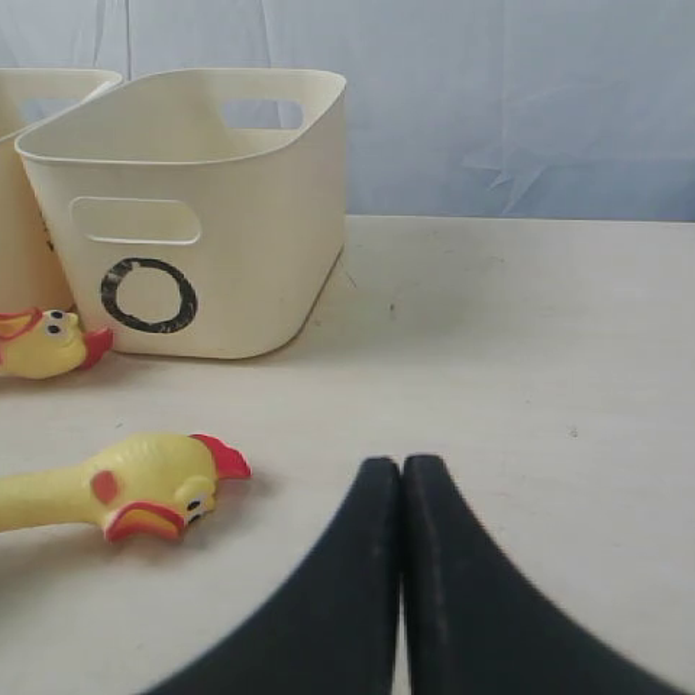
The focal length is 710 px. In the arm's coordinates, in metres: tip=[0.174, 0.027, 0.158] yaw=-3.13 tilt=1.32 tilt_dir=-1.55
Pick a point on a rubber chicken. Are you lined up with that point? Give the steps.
Rubber chicken: pixel (35, 343)
Where the gripper would land, going straight down: below the picture
Offset right in the picture ~ -0.227 m
Offset up in the picture ~ 0.279 m
Picture right, in the arm's axes = (cos(yaw), sin(yaw)) = (cos(-3.13), sin(-3.13)) = (-1.000, -0.012)
Picture up, in the arm's axes = (-sin(yaw), cos(yaw)) = (0.012, -1.000)
Move = offset right * picture right + offset up * picture up = -0.227 * (-1.000, -0.012) + 0.279 * (0.012, -1.000) = (0.230, -0.276) m
Target = tip + move = (0.174, 0.027) + (0.230, -0.276) = (0.404, -0.249) m
Distance to move = sqrt(0.230**2 + (-0.276)**2) = 0.359 m
Lined up (within 0.02 m)? 0.359 >= 0.02, so no
